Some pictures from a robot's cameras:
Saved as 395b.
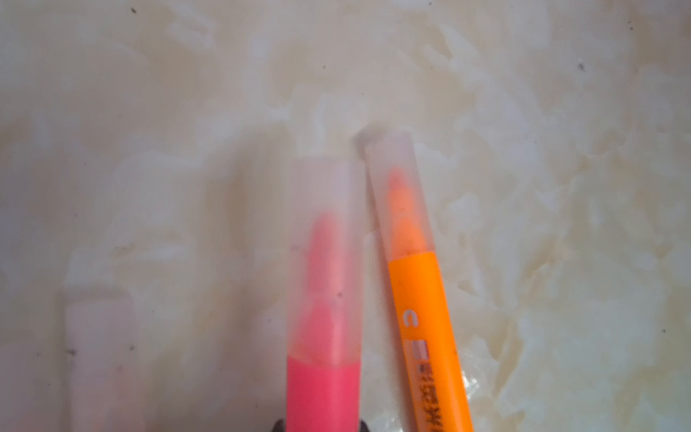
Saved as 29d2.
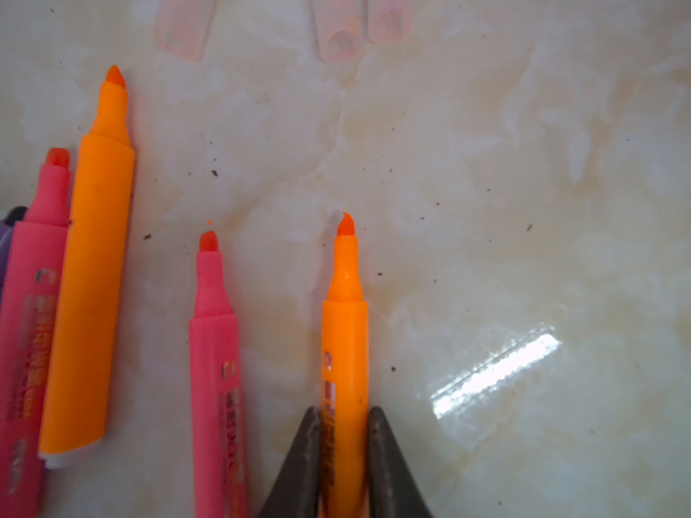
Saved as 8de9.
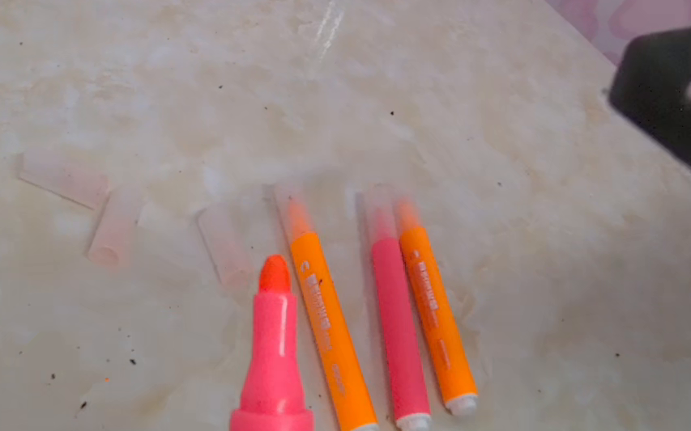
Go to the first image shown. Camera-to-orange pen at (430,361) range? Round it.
The distance from the camera to the orange pen at (430,361) comes out to 10 cm.
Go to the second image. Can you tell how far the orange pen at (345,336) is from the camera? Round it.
The z-distance from the camera to the orange pen at (345,336) is 9 cm.
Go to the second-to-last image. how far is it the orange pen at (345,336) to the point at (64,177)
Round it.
distance from the orange pen at (345,336) to the point at (64,177) is roughly 11 cm
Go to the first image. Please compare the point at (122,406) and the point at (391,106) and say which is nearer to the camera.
In the depth comparison of the point at (122,406) and the point at (391,106), the closer one is the point at (122,406).
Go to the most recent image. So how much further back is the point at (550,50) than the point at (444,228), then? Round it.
Taking the point at (444,228) as the reference, the point at (550,50) is farther away by 25 cm.
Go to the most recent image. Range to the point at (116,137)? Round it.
The distance between the lens and the point at (116,137) is 27 cm.
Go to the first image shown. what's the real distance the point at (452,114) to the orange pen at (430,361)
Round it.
The distance from the point at (452,114) to the orange pen at (430,361) is 8 cm.
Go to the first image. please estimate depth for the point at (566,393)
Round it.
In camera coordinates, the point at (566,393) has a depth of 12 cm.
